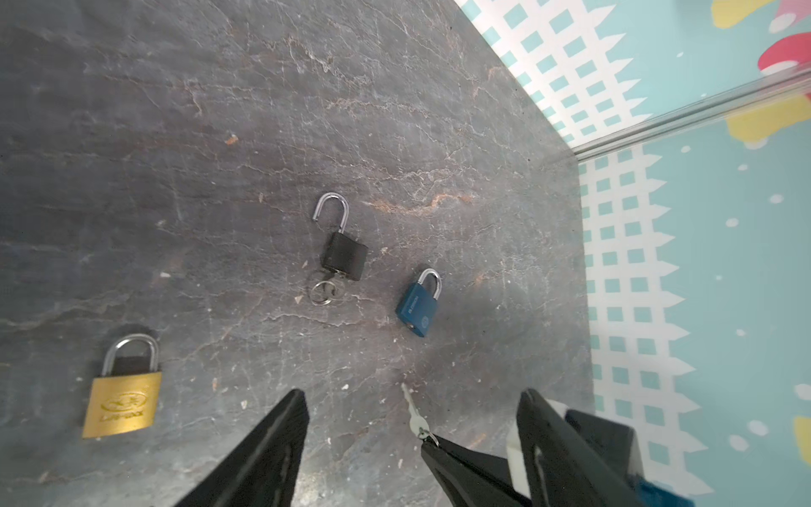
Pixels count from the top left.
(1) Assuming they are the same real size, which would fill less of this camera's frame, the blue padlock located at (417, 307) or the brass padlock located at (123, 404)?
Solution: The blue padlock
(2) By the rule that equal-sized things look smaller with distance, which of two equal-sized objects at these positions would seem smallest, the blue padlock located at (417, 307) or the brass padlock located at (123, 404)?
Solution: The blue padlock
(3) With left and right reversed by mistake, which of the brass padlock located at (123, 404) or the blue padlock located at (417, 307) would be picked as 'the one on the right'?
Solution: The brass padlock
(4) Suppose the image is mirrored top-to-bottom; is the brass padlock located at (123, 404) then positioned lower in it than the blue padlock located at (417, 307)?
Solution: No
